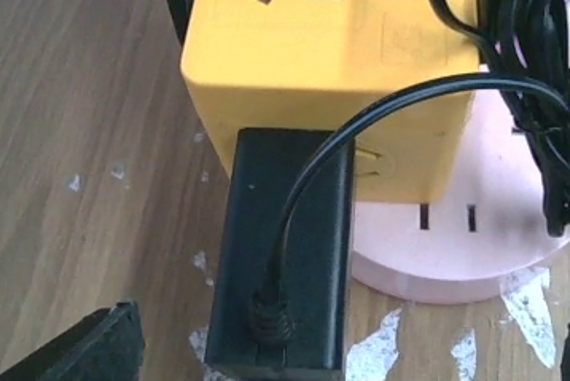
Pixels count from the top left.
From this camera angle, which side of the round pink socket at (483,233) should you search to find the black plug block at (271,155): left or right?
Left

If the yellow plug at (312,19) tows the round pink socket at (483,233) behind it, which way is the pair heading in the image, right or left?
Left

